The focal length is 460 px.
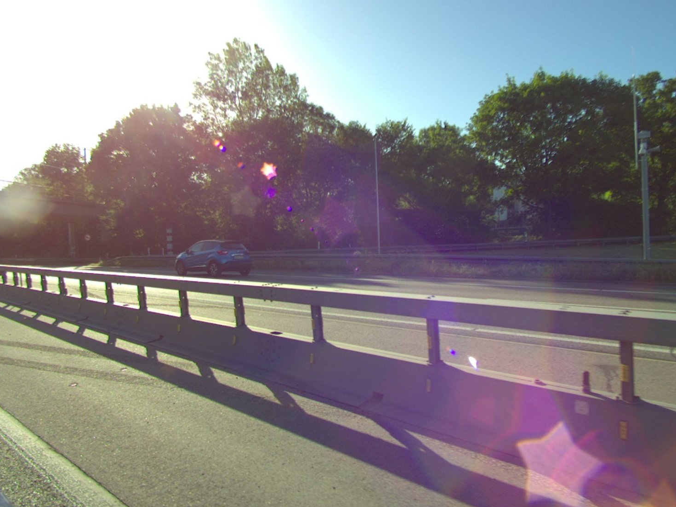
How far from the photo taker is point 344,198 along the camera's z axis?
45.8m

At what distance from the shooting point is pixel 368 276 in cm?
1939

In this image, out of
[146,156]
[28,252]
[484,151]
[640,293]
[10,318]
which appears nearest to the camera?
[10,318]

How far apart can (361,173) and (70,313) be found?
130 feet

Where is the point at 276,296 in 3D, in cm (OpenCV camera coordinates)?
(-155, 104, 1149)

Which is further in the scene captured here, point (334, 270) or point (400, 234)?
point (400, 234)

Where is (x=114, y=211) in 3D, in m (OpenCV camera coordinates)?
(-27.49, -5.04, 55.87)

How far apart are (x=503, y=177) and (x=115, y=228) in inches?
1629

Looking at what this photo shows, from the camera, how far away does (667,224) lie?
162 ft

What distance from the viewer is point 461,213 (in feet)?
163

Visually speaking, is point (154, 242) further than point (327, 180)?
Yes

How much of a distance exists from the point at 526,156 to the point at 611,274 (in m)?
29.8

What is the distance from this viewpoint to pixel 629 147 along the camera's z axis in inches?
1563

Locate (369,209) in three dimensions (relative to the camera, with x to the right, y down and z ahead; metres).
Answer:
(3.02, -4.14, 44.68)

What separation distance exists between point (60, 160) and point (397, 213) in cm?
6112

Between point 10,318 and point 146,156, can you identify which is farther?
point 146,156

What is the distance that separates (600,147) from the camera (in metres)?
38.6

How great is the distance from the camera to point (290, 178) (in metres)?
47.5

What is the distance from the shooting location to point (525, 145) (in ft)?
132

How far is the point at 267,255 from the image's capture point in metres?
18.3

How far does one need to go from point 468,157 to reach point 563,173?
9.14 metres

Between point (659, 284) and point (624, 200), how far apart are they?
43.1 meters

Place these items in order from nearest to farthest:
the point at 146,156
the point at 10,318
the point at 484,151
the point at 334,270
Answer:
the point at 10,318 < the point at 334,270 < the point at 484,151 < the point at 146,156
